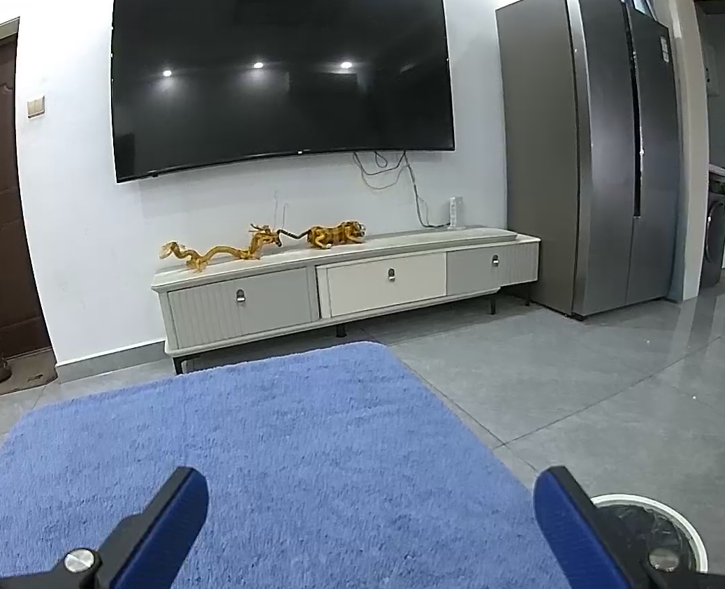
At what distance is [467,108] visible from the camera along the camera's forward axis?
205.9cm

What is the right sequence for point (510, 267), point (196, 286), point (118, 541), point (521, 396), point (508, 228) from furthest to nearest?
point (508, 228) → point (510, 267) → point (196, 286) → point (521, 396) → point (118, 541)

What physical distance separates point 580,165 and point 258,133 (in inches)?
56.06

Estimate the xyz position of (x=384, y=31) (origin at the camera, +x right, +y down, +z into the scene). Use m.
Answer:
(0.093, -1.231, 1.725)

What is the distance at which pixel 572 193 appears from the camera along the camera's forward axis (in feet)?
5.95

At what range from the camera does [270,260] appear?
1636 mm

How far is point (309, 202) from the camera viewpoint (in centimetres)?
187.3

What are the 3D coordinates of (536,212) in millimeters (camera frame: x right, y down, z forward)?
(892, -445, 2065)

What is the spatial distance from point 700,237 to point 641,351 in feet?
4.21

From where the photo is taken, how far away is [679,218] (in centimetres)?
204.8

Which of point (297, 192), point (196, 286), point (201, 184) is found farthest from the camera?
point (297, 192)

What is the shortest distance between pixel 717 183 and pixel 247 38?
3.14m

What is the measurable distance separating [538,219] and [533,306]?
462mm

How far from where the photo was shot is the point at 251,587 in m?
0.24

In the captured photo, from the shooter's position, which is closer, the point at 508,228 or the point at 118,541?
the point at 118,541

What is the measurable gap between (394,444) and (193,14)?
1824 millimetres

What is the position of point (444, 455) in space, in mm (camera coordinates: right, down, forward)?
(77, 149, 373)

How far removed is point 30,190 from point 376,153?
5.154ft

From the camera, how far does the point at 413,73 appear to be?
5.990 feet

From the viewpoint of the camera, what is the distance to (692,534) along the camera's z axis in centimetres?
40.2

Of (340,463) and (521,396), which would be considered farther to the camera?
(521,396)

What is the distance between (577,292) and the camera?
1891 mm

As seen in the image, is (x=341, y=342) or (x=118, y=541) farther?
(x=341, y=342)
